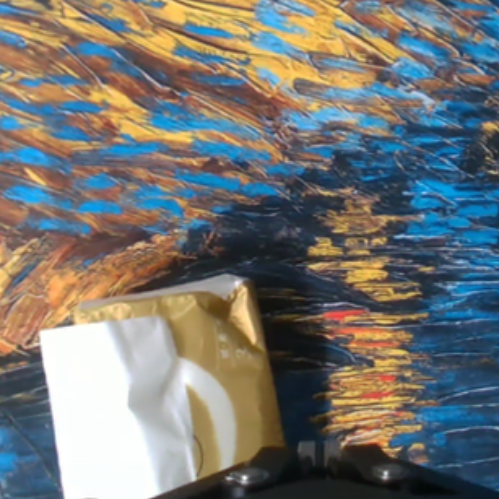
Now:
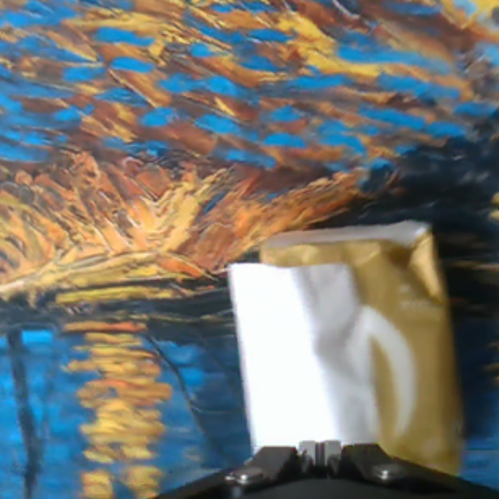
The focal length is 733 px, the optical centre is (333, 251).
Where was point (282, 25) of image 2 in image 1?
[93, 97]
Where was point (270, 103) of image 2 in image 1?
[84, 171]
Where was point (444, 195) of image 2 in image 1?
[262, 252]
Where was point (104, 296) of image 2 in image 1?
out of view
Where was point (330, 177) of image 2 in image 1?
[148, 241]
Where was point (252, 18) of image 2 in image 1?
[63, 91]
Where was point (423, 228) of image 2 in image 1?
[240, 280]
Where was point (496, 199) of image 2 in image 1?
[311, 252]
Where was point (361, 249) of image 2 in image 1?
[177, 303]
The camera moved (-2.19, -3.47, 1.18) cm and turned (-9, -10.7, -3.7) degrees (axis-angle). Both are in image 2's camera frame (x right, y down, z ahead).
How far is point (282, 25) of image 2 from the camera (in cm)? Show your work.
In image 1: (93, 97)
Lens distortion: small
Corrected for the turn = (93, 97) rotated by (9, 10.7, 3.7) degrees = (244, -30)
Shift in y = -30 - 25 = -55 px
Pixels from centre = -30 - 251 = -281 px
Depth = (focal length * move down - pixels from centre * move ahead) / shift = (733 * (-3.47) - (-281) * 1.18) / (-55) = (-2543.51 - (-331.58)) / (-55) = -2211.93 / (-55) = 40.2 cm
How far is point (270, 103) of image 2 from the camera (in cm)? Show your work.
In image 1: (84, 171)
Lens distortion: small
Corrected for the turn = (84, 171) rotated by (9, 10.7, 3.7) degrees = (233, 46)
Shift in y = 46 - 103 = -57 px
Pixels from centre = 46 - 251 = -205 px
Depth = (focal length * move down - pixels from centre * move ahead) / shift = (733 * (-3.47) - (-205) * 1.18) / (-57) = (-2543.51 - (-241.9)) / (-57) = -2301.61 / (-57) = 40.4 cm
